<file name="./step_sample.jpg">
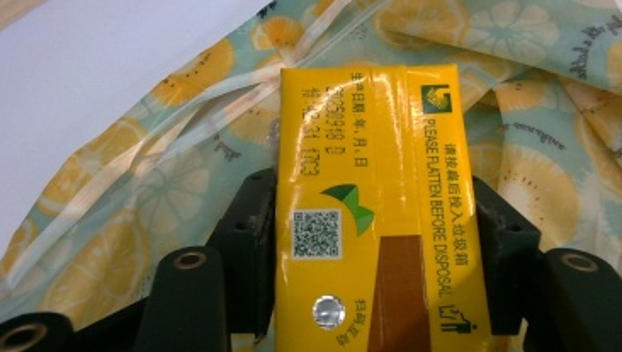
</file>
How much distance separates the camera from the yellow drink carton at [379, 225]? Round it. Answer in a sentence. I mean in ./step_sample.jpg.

It's 8 centimetres away.

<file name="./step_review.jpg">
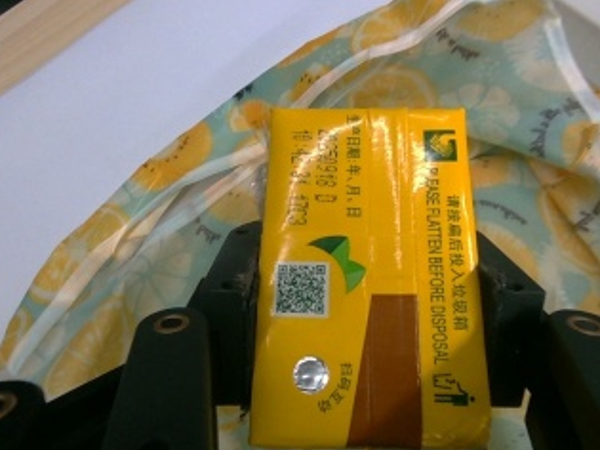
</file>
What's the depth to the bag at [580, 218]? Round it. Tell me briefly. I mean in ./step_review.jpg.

About 17 centimetres from the camera.

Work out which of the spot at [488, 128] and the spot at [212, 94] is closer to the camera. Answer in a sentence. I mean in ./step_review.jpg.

Pretty sure it's the spot at [488, 128].

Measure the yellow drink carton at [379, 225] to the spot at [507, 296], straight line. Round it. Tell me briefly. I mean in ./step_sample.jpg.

Somewhere around 3 centimetres.

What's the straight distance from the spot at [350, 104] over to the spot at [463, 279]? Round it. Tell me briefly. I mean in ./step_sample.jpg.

approx 4 centimetres

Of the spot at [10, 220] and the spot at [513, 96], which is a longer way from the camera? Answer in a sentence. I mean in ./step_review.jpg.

I'd go with the spot at [10, 220].

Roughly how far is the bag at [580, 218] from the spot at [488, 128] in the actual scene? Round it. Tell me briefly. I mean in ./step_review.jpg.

Around 6 centimetres, point to point.

